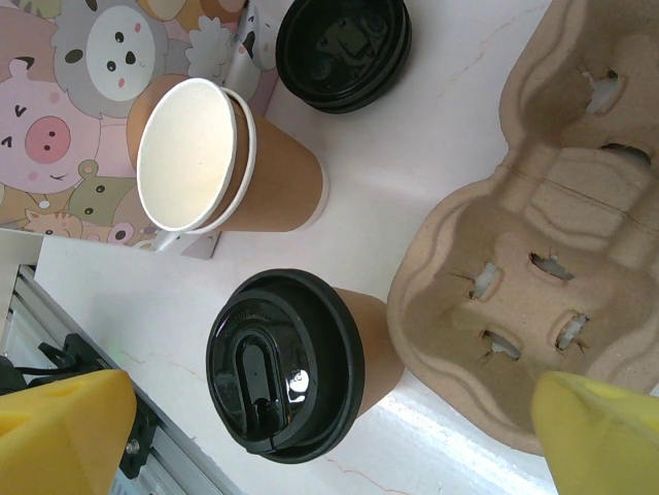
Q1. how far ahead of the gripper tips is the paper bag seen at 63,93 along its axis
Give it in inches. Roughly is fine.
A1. around 6 in

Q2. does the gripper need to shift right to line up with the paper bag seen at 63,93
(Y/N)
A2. N

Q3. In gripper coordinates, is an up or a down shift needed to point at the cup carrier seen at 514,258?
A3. down

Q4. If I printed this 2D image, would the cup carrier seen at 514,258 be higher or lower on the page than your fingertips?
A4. higher

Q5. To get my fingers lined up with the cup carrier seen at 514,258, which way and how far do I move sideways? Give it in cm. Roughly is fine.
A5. right: 10 cm

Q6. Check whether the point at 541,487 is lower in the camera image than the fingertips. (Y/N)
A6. Y

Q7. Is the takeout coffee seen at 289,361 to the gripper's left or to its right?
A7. left

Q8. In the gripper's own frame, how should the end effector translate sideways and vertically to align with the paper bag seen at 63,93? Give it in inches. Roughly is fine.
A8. left: 6 in / up: 2 in

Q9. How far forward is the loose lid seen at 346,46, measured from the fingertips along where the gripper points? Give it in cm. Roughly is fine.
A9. around 24 cm

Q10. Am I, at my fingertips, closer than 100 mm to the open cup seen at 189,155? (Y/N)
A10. N

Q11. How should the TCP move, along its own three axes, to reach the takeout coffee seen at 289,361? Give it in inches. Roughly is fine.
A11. left: 1 in / down: 2 in / forward: 2 in

